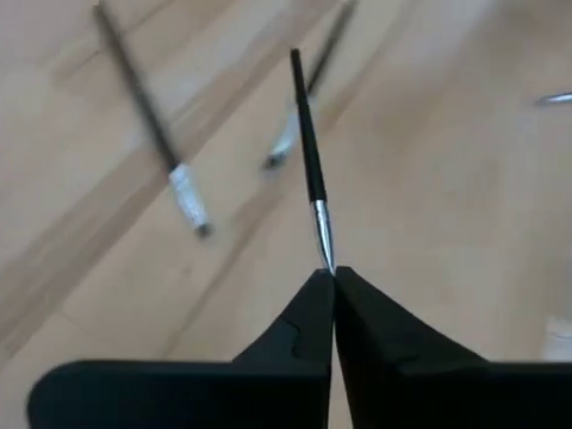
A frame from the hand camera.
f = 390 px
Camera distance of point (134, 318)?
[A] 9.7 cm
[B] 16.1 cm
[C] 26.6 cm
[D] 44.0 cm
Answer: [B] 16.1 cm
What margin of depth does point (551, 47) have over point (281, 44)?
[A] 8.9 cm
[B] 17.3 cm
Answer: [A] 8.9 cm
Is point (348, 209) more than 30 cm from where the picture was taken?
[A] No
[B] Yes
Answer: [A] No
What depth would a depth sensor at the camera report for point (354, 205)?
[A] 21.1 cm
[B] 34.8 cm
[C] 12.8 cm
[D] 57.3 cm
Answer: [A] 21.1 cm
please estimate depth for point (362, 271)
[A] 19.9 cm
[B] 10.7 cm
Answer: [A] 19.9 cm
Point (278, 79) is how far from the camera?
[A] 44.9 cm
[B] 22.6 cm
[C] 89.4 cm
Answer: [B] 22.6 cm
